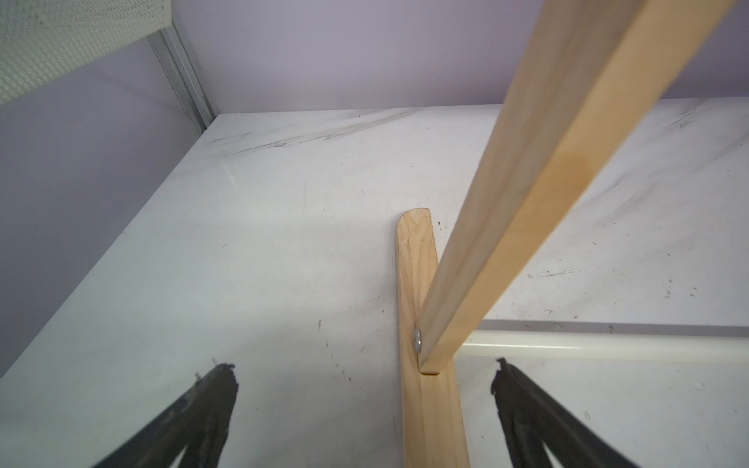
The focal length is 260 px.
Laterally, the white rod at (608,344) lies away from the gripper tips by 14 cm right.
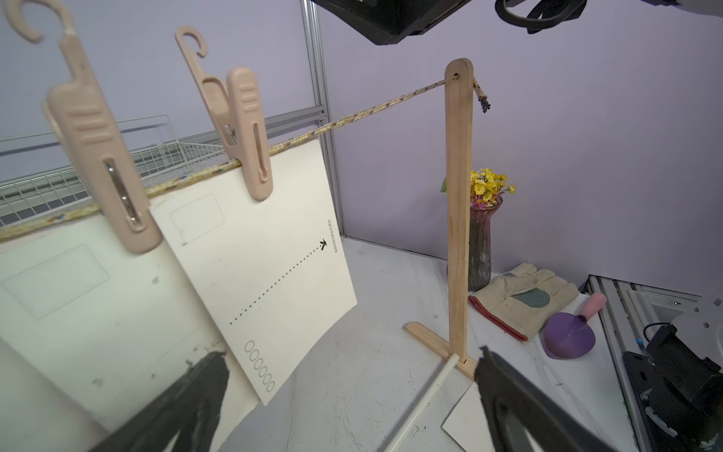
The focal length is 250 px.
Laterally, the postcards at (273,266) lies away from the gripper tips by 5 cm left.
